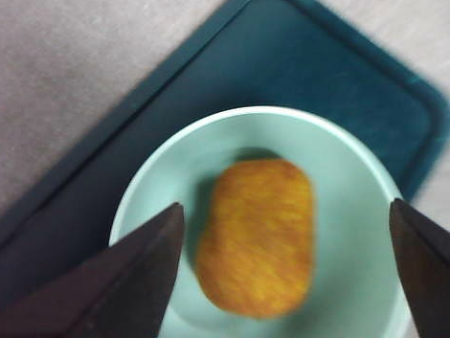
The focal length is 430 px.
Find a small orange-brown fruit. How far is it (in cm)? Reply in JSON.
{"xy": [256, 236], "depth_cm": 18.9}
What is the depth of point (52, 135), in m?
0.237
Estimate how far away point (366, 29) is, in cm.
29.5
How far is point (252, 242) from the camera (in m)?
0.188
